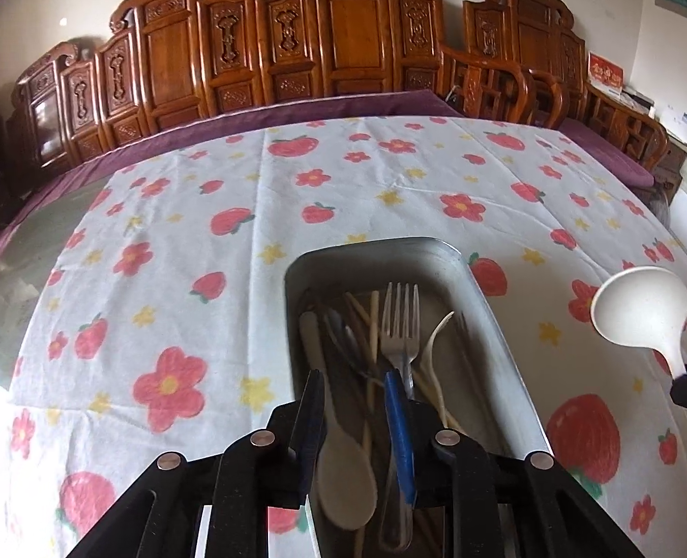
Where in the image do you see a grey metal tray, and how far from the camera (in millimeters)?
(499, 342), 161 millimeters

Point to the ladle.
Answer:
[641, 311]

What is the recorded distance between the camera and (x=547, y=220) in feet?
1.047

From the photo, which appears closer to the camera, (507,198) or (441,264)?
(441,264)

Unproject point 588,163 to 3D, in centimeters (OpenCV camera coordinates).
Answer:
(49.1, -24.8, 46.0)

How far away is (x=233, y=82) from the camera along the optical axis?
93.7cm

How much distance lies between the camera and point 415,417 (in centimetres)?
8.5

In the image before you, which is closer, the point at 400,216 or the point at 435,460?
the point at 435,460

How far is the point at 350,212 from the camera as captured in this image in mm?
326

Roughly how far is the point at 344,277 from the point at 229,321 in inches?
3.93

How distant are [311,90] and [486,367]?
1135mm

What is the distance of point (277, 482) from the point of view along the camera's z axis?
6.5cm

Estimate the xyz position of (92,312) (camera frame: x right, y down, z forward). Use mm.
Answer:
(-266, 30, 251)

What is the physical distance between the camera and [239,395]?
19.7 centimetres

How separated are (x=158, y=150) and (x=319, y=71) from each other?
24.43 inches

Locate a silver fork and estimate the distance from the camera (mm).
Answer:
[399, 332], 215 mm

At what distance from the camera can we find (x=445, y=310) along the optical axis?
234 mm

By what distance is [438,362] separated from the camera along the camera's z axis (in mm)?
207

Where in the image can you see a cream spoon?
(344, 469)

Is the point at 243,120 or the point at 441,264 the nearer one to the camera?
the point at 441,264

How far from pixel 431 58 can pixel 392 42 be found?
163 mm
